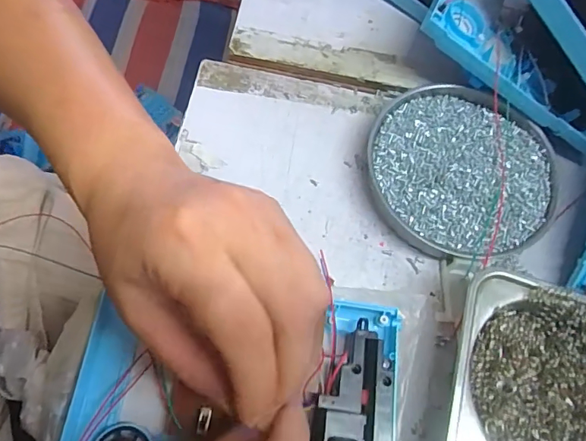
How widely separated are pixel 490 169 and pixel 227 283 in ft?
0.83

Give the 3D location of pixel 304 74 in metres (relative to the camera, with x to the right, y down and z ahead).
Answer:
(0.009, -0.117, 0.368)

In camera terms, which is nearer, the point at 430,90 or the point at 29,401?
the point at 29,401

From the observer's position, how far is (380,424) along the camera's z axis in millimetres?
231

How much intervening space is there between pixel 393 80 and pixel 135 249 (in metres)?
0.27

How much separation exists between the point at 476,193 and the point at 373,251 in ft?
0.28

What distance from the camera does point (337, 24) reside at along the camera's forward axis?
15.19 inches

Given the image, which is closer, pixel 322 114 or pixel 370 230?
pixel 370 230

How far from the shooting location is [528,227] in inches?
12.24

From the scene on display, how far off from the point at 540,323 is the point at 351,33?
264mm

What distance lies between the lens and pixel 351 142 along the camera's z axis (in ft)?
1.16

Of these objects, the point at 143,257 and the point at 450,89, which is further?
the point at 450,89

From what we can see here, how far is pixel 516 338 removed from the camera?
0.867ft

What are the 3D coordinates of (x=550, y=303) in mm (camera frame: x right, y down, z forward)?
(152, 49, 271)

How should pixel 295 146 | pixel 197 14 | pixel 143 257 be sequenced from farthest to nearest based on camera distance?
pixel 197 14, pixel 295 146, pixel 143 257

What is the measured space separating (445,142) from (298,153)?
0.11 m

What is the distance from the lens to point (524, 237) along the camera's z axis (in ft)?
1.01

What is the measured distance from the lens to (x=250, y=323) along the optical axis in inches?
6.28

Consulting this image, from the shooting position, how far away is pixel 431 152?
34.1 cm

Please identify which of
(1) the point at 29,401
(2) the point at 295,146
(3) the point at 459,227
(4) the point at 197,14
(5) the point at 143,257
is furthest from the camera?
(4) the point at 197,14

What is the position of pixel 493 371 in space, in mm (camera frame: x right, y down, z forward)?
(113, 85, 258)

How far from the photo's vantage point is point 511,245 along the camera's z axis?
306 mm
